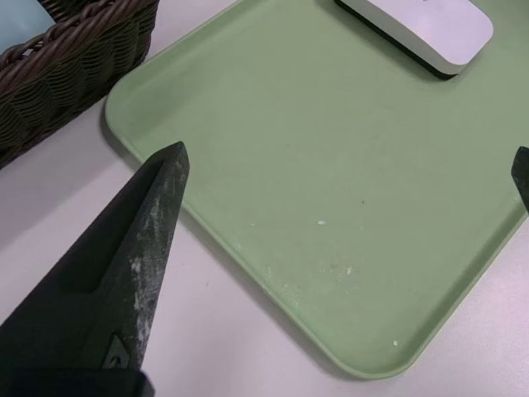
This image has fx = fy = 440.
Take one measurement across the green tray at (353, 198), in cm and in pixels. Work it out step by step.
Real size ≈ 26.9 cm
Edges: (240, 1), (521, 220)
Apparent size = sqrt((521 - 240)^2 + (220 - 1)^2) = 356 px
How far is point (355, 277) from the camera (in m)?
0.275
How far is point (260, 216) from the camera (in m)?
0.287
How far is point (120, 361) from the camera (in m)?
0.077
